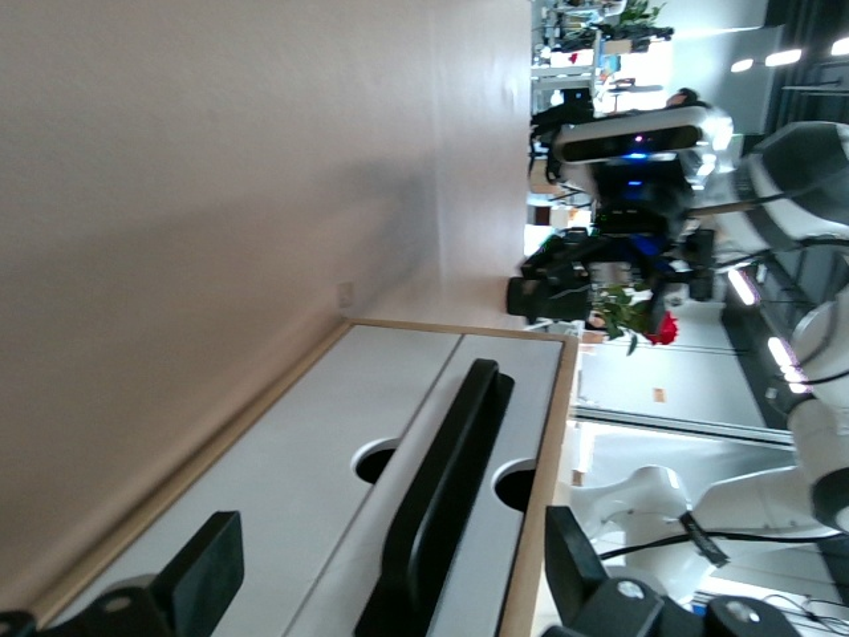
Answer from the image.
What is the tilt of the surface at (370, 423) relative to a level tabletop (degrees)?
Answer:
Around 90 degrees.
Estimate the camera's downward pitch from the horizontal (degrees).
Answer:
Around 19 degrees.
